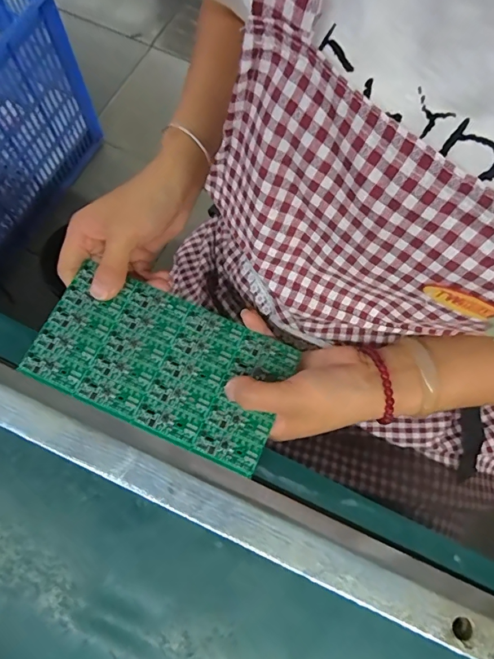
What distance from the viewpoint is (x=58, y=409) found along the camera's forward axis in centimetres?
30.2

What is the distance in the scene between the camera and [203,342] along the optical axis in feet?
1.07

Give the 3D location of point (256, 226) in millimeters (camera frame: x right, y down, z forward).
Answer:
(6, -65, 260)

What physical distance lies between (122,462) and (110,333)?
9.8 cm

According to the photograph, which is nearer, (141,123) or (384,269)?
(384,269)

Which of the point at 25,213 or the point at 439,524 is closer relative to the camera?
the point at 439,524

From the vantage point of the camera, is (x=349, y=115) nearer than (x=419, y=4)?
No

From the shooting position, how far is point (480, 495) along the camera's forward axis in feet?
1.43

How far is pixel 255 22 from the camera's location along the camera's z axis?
190mm

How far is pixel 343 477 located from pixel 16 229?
1.01 metres

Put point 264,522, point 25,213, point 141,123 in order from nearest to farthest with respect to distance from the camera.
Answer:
point 264,522
point 25,213
point 141,123

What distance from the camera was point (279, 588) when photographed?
284 millimetres

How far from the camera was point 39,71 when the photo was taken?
3.027 feet

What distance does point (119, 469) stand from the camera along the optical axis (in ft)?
0.95

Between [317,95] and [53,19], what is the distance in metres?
0.97

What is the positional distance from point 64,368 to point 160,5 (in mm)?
1509

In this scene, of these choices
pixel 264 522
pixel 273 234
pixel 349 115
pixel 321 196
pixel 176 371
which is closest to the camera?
pixel 349 115

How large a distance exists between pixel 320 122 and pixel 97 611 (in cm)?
33.0

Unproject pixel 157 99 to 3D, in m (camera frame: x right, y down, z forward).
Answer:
(-0.294, -0.757, 1.362)

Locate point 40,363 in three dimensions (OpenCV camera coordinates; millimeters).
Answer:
(-155, 26, 312)

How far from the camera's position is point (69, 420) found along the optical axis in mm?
297

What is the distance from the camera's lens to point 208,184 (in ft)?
0.98

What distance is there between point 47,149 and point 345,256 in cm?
106.6
